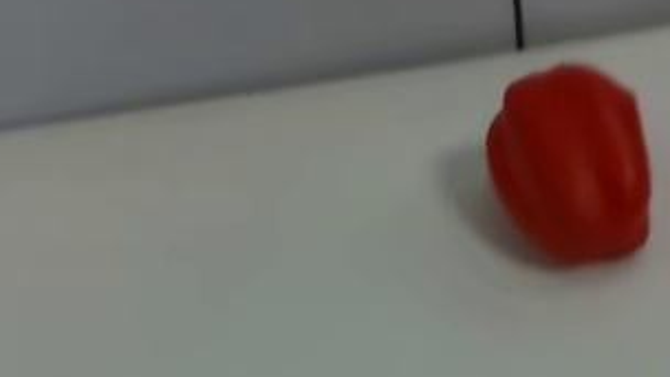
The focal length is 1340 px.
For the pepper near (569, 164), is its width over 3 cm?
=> yes
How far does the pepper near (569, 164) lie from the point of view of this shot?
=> 536 mm
